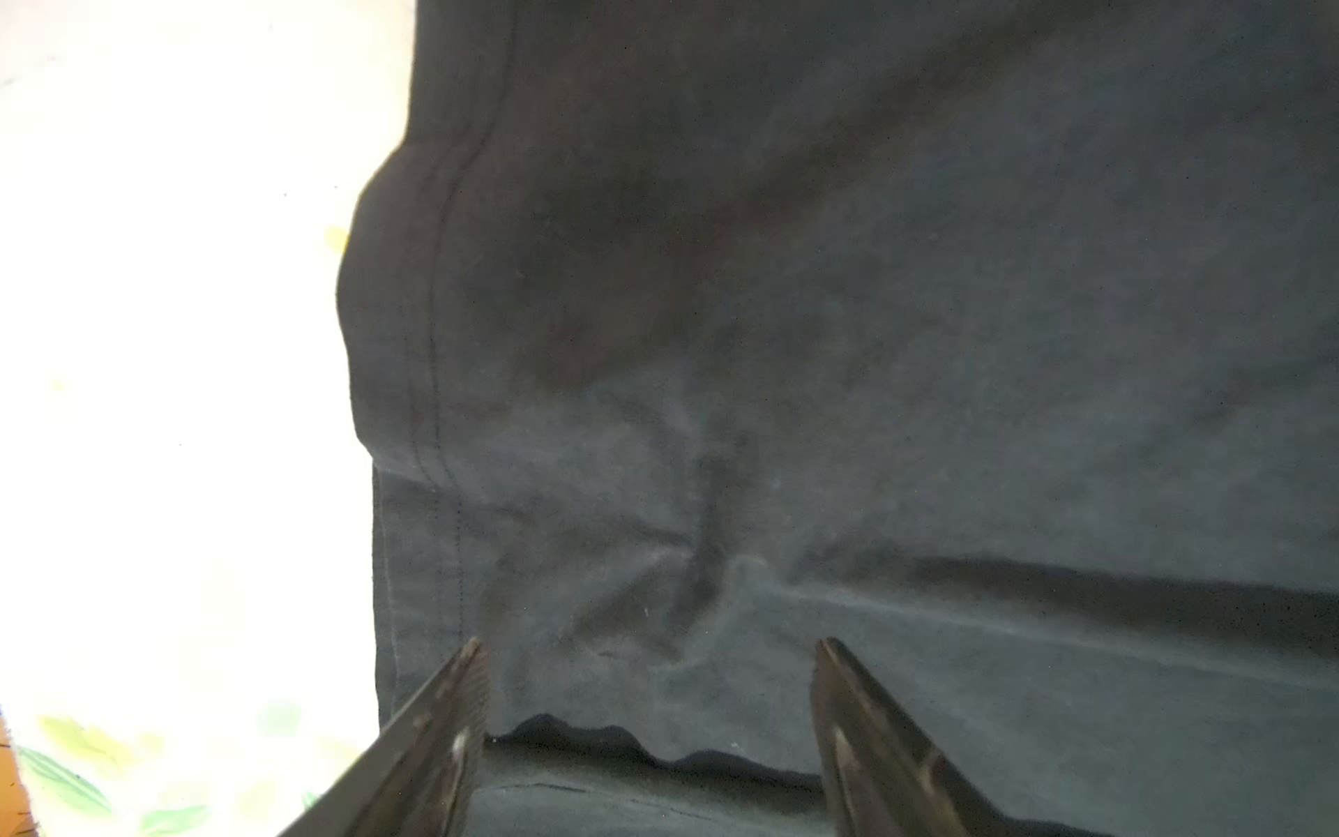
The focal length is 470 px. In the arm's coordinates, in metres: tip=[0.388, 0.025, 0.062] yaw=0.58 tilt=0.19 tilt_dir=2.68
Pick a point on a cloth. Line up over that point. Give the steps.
Cloth: pixel (839, 315)
Where the gripper would land: (664, 530)
Gap right in the picture ≈ 0.044 m
Gap up in the picture ≈ 0.061 m
Picture right, in the arm's axes = (cos(yaw), sin(yaw)) = (cos(0.58), sin(0.58)) = (0.836, 0.548)
Picture up, in the arm's axes = (-sin(yaw), cos(yaw)) = (-0.548, 0.836)
Move = gap right × picture right + gap up × picture up = 0.044 × (0.836, 0.548) + 0.061 × (-0.548, 0.836) = (0.003, 0.075) m
Target = tip + move = (0.388, 0.025) + (0.003, 0.075) = (0.391, 0.100) m
Distance to move = √(0.003² + 0.075²) = 0.075 m
Lined up already (within 0.02 m)? 0.075 ≥ 0.02, so no
